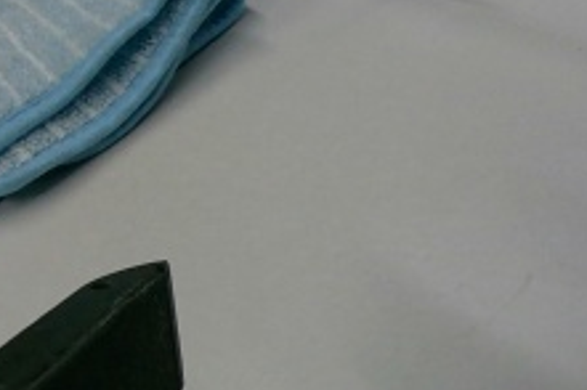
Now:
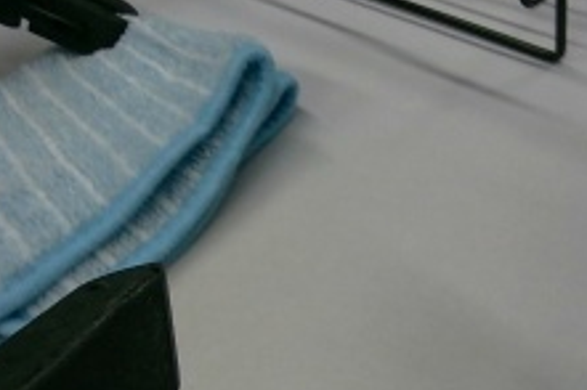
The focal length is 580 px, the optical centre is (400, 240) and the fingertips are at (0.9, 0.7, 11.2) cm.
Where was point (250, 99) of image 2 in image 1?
out of view
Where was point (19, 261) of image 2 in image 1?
out of view
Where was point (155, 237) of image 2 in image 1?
[102, 113]
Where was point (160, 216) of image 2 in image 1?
[108, 95]
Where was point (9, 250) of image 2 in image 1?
out of view
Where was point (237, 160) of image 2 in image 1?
[183, 47]
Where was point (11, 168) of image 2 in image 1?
out of view
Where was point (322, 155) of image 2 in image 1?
[269, 47]
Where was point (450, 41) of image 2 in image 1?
out of view
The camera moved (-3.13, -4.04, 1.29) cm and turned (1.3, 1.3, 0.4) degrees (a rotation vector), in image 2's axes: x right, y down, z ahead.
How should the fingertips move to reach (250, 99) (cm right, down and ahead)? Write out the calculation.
In image 1: out of view, so can't triangulate
Estimated depth ≈ 21.2 cm
Right of the camera = (x - centre x) * depth / focal length = (250 - 400) * 21.2 / 580 = -5.5 cm
Down from the camera = (y - centre y) * depth / focal length = (99 - 240) * 21.2 / 580 = -5.2 cm
Offset = (right, down, depth) - fingertips = (-5.5, -5.2, 21.2) - (0.9, 0.7, 11.2) = (-6.4, -5.9, 10.0) cm
Would the fingertips close on that exact spot? no
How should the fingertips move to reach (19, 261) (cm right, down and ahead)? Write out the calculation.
In image 1: out of view, so can't triangulate
Estimated depth ≈ 18.6 cm
Right of the camera = (x - centre x) * depth / focal length = (19 - 400) * 18.6 / 580 = -12.2 cm
Down from the camera = (y - centre y) * depth / focal length = (261 - 240) * 18.6 / 580 = 0.7 cm
Offset = (right, down, depth) - fingertips = (-12.2, 0.7, 18.6) - (0.9, 0.7, 11.2) = (-13.1, 0.0, 7.4) cm
Would the fingertips close on that exact spot? no
